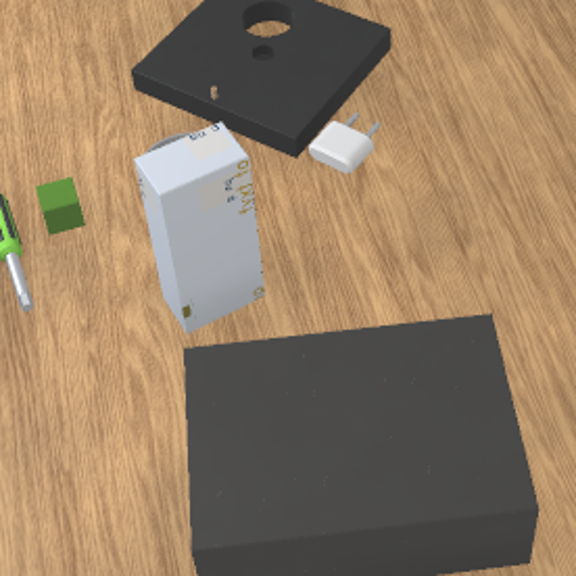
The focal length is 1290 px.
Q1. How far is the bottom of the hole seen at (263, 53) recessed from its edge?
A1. Roughly 0.9 cm.

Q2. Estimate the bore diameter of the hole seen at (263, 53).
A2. Roughly 1.8 cm.

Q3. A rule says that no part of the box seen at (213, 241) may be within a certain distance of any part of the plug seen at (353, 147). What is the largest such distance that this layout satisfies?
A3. Roughly 10.6 cm.

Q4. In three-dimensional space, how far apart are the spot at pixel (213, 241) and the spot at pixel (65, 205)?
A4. Roughly 14.6 cm.

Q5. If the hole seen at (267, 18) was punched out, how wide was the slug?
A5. Roughly 4.3 cm.

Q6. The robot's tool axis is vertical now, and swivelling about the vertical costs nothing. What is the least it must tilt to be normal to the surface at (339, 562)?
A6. Roughly 90°.

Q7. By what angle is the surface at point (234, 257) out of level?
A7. Roughly 90°.

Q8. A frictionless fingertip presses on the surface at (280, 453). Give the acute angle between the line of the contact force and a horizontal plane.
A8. Roughly 90°.

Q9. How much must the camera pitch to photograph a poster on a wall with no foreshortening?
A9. Roughly 52°.

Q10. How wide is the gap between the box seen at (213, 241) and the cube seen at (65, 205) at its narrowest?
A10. Roughly 8.9 cm.

